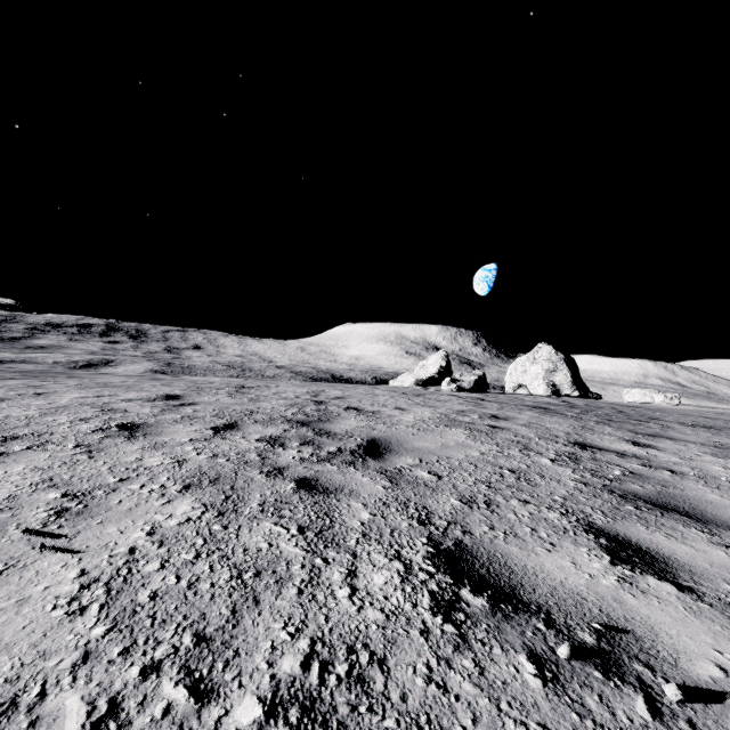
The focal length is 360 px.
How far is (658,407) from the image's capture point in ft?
53.1

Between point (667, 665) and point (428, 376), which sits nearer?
point (667, 665)

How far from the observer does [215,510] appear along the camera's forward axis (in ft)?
7.19

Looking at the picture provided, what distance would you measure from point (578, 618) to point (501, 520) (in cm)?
87

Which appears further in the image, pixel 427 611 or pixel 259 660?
pixel 427 611

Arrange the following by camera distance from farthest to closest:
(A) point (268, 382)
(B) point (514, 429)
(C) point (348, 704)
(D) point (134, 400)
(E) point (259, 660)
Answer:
(A) point (268, 382) > (D) point (134, 400) > (B) point (514, 429) > (E) point (259, 660) > (C) point (348, 704)

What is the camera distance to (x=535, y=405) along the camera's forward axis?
38.1ft

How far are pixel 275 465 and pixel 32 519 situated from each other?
1540 mm

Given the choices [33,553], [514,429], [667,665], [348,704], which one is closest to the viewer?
[348,704]

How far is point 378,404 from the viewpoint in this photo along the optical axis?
857cm

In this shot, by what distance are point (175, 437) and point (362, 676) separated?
3.39 m

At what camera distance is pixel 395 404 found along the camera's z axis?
848 centimetres

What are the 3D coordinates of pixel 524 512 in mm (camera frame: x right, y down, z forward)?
(1090, 1012, 2500)

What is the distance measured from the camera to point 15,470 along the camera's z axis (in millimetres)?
2686

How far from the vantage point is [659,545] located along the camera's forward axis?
2168 millimetres

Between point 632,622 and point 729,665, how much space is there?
0.28 m

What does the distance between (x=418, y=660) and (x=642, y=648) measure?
2.77 feet

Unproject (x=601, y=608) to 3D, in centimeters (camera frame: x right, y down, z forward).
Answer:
(100, 103, 154)

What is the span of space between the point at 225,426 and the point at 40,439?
177 centimetres

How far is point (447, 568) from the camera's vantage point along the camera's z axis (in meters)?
1.75

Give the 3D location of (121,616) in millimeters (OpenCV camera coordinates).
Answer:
(-886, 915, 1328)

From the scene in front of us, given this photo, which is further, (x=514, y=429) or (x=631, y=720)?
(x=514, y=429)

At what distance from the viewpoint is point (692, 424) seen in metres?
8.55
